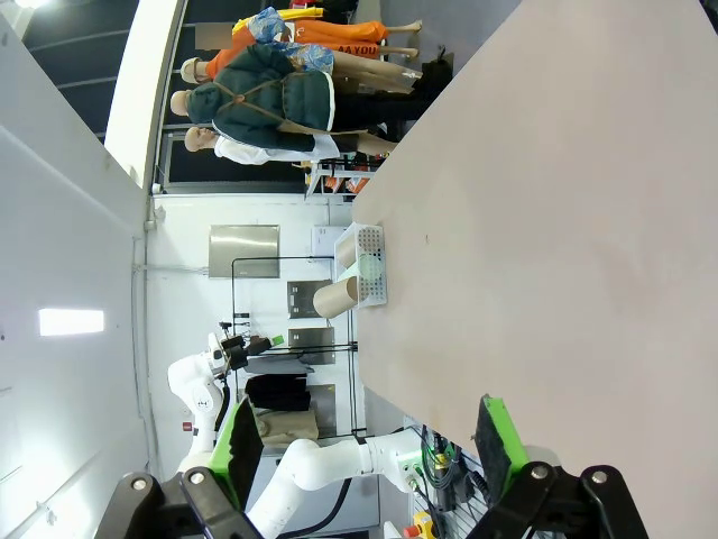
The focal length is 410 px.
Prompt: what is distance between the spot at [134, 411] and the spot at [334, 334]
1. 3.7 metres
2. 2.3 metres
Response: 2. 2.3 metres

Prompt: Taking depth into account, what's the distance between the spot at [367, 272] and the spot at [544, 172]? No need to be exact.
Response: 0.6 metres

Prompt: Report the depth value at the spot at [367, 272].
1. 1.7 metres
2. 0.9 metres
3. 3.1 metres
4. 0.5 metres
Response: 2. 0.9 metres

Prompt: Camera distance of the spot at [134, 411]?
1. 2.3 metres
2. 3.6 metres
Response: 2. 3.6 metres

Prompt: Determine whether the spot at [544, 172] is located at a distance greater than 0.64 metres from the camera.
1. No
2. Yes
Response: 1. No

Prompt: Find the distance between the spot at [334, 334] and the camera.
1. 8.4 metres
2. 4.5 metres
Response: 2. 4.5 metres

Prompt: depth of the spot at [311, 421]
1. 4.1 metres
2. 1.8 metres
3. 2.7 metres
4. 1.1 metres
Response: 1. 4.1 metres

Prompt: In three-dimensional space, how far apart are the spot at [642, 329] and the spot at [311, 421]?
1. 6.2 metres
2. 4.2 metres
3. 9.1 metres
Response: 2. 4.2 metres

